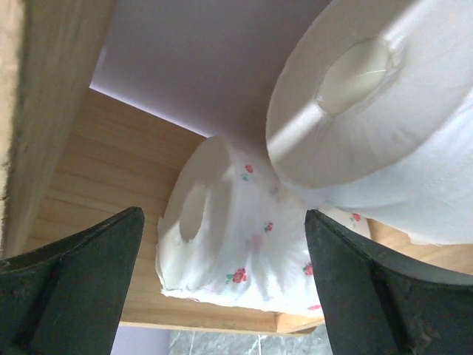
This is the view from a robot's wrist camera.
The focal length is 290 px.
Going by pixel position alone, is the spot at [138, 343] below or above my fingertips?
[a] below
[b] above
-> a
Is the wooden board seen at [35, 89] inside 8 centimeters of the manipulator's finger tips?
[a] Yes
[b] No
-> b
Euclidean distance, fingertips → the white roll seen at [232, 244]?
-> 15 millimeters
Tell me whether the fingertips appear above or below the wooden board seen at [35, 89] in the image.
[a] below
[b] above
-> a
